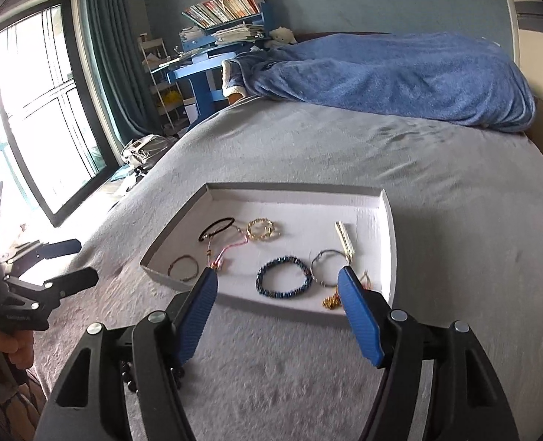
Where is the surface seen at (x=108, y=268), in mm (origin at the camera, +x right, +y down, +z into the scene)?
(-277, 83, 311)

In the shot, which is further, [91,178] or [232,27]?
[91,178]

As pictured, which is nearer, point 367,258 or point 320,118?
point 367,258

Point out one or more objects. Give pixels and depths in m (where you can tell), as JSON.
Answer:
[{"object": "blue beaded bracelet", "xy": [283, 277]}, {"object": "grey tray", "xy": [387, 232], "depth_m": 0.243}]

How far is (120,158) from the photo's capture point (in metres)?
1.699

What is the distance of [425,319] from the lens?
0.587 ft

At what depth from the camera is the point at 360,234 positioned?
0.281 metres

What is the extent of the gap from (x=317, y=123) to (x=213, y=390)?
0.675m

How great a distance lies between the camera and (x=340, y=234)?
0.286 metres

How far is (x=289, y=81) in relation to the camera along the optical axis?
82.9cm

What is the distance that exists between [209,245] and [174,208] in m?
0.150

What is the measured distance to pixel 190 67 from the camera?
1.268 metres

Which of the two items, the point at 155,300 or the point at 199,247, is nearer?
the point at 155,300

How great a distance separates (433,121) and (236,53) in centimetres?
113.1

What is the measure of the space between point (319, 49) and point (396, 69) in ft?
1.480

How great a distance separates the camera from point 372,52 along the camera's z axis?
29.00 inches

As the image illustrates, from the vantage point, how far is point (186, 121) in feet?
6.426

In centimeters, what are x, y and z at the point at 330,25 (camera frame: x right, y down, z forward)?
(40.0, -133.9, 110.7)
